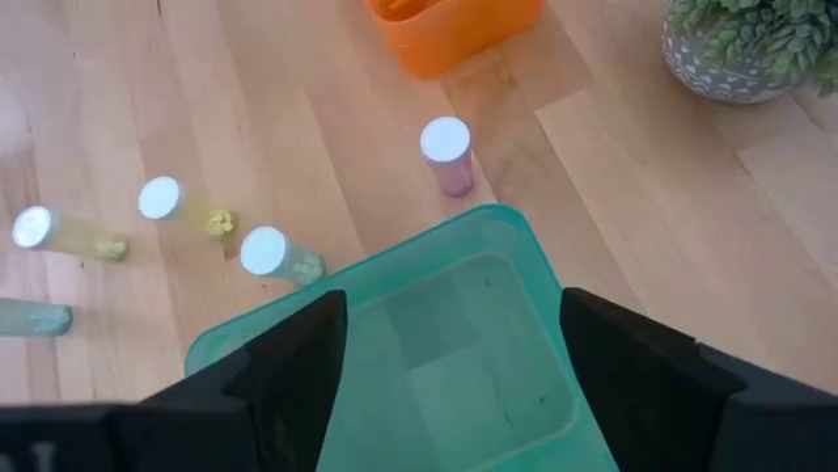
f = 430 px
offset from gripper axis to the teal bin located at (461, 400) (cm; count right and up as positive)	(+1.5, -12.2)
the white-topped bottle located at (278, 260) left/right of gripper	left
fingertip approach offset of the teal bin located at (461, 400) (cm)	10.3
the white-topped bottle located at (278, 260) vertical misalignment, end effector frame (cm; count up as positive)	-3.4
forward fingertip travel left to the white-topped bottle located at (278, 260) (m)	0.108
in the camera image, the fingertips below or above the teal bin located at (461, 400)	above
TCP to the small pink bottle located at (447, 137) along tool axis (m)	0.133
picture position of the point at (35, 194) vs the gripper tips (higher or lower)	higher
